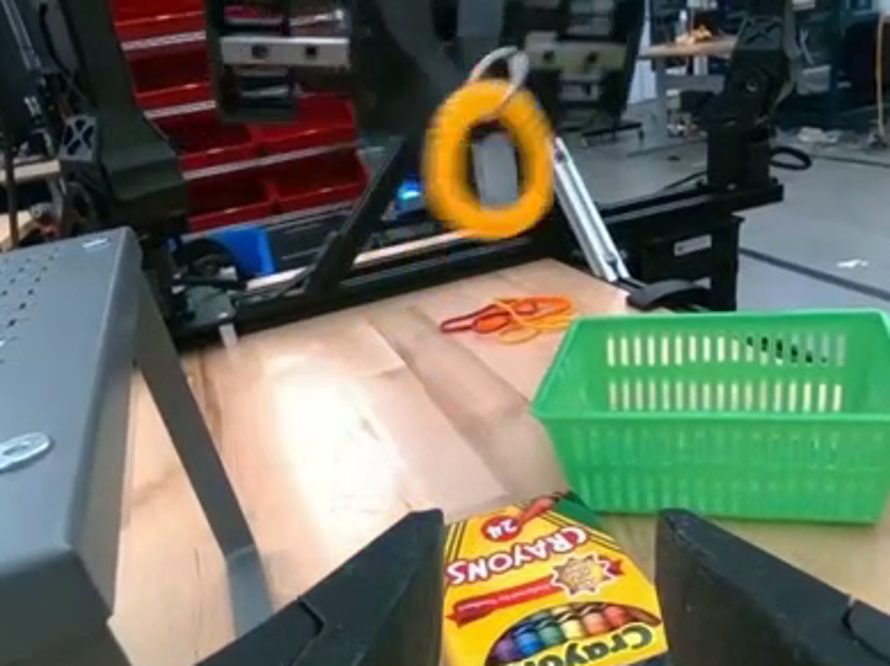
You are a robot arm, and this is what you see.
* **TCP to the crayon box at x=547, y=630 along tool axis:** 10.5 cm
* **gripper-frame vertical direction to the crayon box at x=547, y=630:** down
